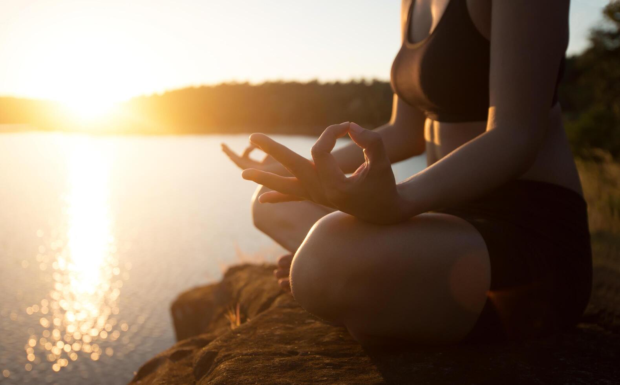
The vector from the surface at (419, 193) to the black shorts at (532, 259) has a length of 19.9 cm.
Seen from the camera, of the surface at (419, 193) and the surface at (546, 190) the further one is the surface at (546, 190).
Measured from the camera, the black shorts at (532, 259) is 80.4 cm away.
